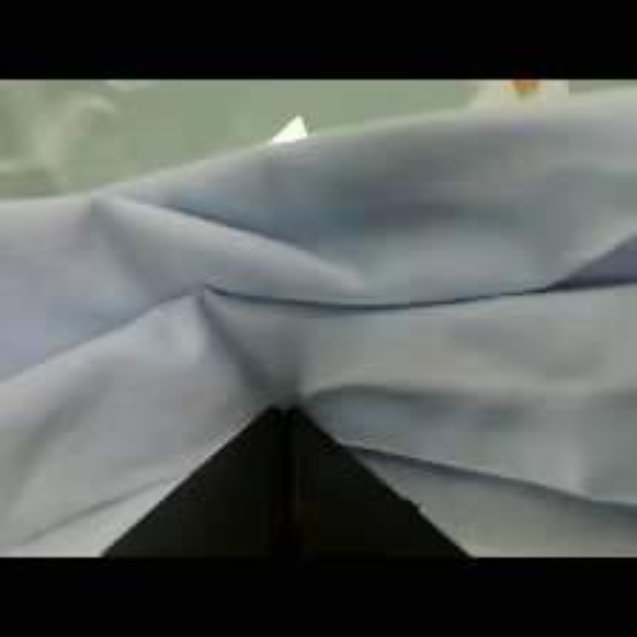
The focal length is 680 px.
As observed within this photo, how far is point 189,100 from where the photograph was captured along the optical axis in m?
0.179

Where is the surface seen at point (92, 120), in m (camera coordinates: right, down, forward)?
(-0.049, -0.050, 0.164)

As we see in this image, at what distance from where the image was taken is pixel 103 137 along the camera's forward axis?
0.167 meters

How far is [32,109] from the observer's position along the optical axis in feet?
0.503

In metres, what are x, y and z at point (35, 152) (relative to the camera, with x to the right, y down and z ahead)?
(-0.060, -0.041, 0.156)

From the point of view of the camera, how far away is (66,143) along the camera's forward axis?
6.32 inches

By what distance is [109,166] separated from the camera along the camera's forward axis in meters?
0.169

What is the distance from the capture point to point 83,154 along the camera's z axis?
164mm

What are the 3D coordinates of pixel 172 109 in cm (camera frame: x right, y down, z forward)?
(-3.2, -5.7, 17.7)

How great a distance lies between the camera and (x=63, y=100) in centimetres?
15.8

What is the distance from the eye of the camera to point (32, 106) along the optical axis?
15.3 centimetres

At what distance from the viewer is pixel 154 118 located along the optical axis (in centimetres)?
17.5
